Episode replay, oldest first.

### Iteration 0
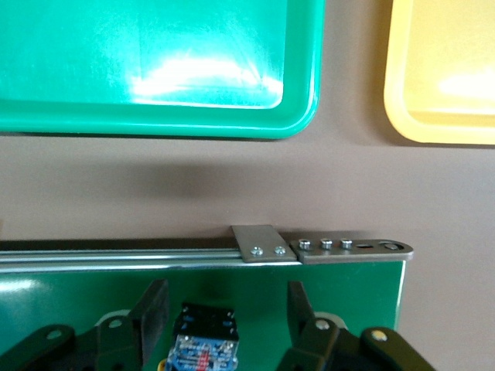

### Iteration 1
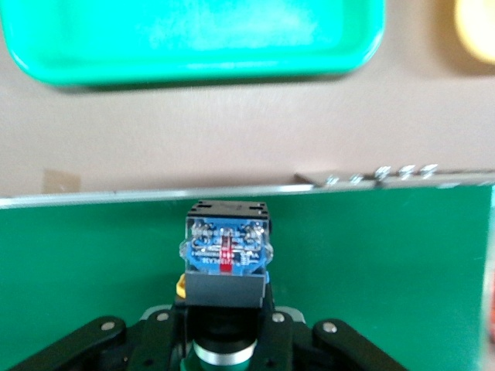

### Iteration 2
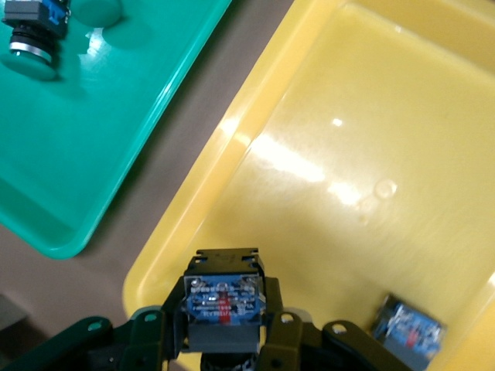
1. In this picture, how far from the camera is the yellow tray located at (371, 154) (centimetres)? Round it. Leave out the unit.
23
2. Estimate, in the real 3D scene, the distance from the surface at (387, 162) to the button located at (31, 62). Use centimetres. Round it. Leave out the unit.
31
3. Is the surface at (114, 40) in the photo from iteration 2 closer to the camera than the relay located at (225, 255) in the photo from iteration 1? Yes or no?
No.
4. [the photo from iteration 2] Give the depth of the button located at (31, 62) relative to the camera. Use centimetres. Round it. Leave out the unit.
25
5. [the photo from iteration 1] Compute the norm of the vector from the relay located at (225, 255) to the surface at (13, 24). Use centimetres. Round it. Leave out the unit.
21
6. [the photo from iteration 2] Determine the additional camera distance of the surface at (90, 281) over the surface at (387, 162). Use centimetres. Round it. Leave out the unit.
4
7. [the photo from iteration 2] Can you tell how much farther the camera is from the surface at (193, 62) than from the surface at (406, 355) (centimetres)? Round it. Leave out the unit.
5
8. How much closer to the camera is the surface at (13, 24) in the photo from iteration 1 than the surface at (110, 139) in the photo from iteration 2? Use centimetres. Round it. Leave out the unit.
7
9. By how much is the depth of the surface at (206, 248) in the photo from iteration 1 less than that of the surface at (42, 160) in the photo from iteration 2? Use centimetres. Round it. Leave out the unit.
15
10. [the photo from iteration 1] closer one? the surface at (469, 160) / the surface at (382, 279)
surface at (382, 279)
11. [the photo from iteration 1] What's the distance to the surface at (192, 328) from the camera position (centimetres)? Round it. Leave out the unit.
13
